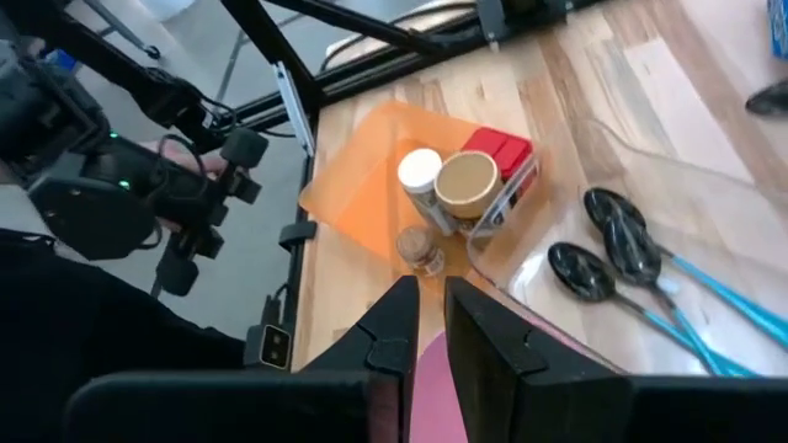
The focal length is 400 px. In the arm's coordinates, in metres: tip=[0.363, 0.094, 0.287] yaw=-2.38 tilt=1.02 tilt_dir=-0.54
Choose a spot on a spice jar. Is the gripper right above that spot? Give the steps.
Spice jar: pixel (420, 251)
Spot straight below the gripper: (547, 430)
Offset right in the image ≈ -0.085 m
Offset up in the image ≈ 0.163 m
Image right, in the arm's axes = (cos(yaw), sin(yaw)) = (cos(-2.38), sin(-2.38)) = (-0.724, -0.690)
Image up, in the arm's axes = (-sin(yaw), cos(yaw)) = (0.690, -0.724)
Move = offset right × image right + offset up × image up = -0.085 × (-0.724, -0.690) + 0.163 × (0.690, -0.724) = (0.174, -0.059) m
Target = tip + move = (0.363, 0.094) + (0.174, -0.059) = (0.537, 0.035) m
Distance to move = √(0.174² + (-0.059)²) = 0.184 m
Lined up (within 0.02 m)? 0.184 ≥ 0.02, so no
